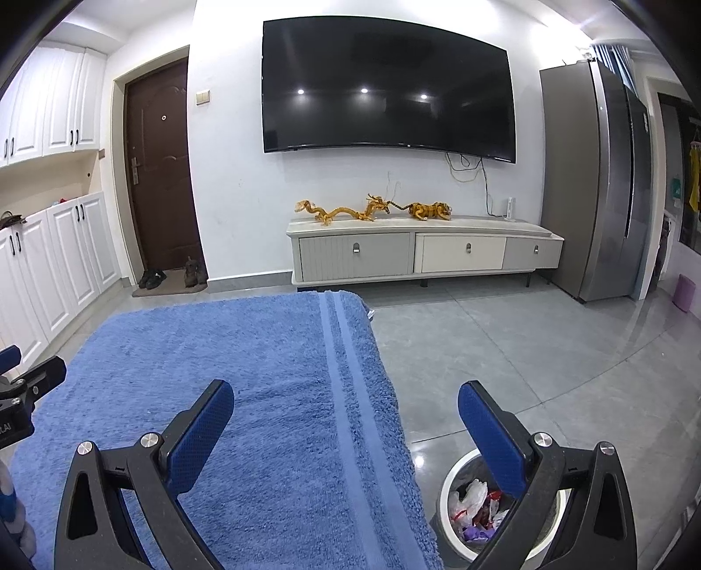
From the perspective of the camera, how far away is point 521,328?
1.160 m

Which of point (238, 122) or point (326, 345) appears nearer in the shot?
point (326, 345)

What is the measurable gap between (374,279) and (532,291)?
3.621ft

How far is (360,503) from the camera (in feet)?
0.578

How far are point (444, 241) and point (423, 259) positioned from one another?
0.157 metres

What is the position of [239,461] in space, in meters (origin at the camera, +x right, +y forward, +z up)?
(-0.101, 0.209, -0.147)

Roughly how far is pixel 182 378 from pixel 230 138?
4.697 ft

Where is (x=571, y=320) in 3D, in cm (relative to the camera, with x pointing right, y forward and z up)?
(132.7, 117.9, -9.0)

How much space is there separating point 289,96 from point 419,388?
1.492 meters

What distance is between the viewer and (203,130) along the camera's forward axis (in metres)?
1.144

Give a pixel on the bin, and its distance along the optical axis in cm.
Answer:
(447, 486), 34.4 cm

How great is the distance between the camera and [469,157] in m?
1.378

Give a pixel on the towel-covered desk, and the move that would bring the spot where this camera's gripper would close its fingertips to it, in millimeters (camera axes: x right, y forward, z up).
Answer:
(246,372), offset (-129, 190, -49)

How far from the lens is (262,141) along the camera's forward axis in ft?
4.061

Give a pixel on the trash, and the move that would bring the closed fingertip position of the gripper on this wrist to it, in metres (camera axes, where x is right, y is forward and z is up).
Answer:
[476,504], offset (0.262, 0.259, -0.367)

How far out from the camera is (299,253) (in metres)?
1.274

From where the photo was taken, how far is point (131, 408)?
24.7 centimetres

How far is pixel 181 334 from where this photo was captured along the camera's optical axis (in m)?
0.394

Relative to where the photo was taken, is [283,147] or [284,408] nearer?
[284,408]
